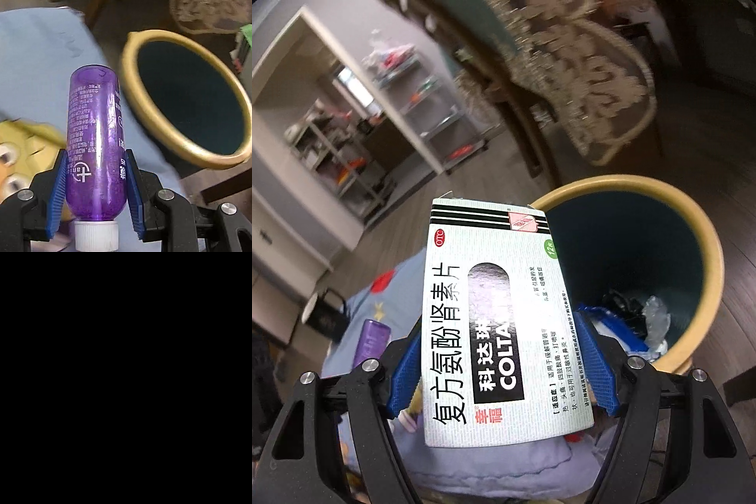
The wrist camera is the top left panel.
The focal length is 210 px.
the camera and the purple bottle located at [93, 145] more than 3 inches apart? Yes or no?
yes

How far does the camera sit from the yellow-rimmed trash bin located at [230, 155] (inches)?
About 10.1 inches.

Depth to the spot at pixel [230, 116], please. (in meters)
It's about 0.378 meters away.

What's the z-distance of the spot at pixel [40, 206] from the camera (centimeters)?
7.4 centimeters, roughly.

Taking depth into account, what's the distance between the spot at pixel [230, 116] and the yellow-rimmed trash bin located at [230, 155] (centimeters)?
Roughly 15.1 centimeters.

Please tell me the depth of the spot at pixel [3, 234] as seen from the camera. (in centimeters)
It's roughly 5.3 centimeters from the lens.

